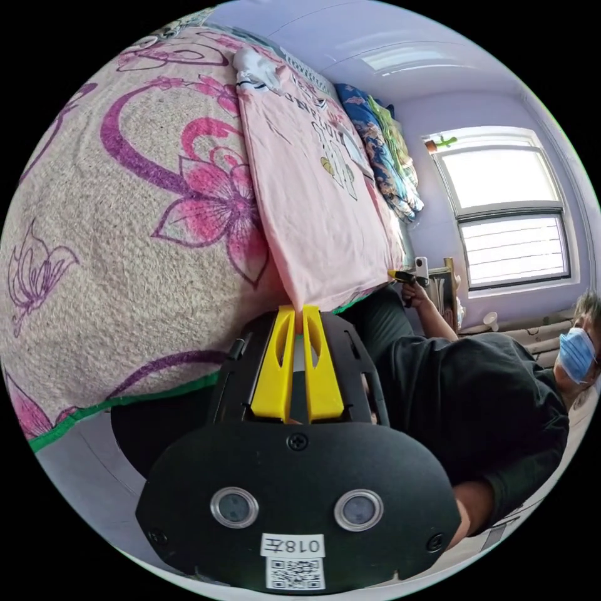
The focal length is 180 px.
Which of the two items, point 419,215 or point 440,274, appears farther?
point 419,215

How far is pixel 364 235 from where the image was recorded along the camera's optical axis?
46.7 centimetres

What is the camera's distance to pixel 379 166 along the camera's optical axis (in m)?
0.85

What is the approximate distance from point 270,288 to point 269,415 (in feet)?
0.49

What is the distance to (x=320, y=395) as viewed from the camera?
6.8 centimetres

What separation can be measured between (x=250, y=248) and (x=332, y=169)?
380 mm

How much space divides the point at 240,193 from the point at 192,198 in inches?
2.21

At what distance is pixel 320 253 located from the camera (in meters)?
0.28

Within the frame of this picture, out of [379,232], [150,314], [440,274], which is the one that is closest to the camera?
[150,314]

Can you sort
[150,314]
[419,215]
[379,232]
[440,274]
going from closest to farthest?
[150,314] → [379,232] → [440,274] → [419,215]

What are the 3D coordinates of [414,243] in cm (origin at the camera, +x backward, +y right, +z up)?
(-148.5, 112.4, 62.7)

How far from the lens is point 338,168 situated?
16.47 inches

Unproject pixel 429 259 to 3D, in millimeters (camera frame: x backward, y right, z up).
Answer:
(-1441, 1263, 461)

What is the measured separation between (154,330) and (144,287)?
32mm

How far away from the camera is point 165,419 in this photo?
0.12 m

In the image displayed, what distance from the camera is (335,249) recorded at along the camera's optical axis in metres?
0.32

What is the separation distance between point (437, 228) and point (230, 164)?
1.90 metres

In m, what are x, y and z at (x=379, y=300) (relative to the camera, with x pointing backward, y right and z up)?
(-0.682, 0.315, 0.022)

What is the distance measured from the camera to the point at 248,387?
70mm

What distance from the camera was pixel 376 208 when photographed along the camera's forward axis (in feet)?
2.21

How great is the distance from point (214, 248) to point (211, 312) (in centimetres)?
5.7

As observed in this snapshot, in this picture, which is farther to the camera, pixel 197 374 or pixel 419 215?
pixel 419 215

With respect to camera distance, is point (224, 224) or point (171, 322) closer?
point (171, 322)
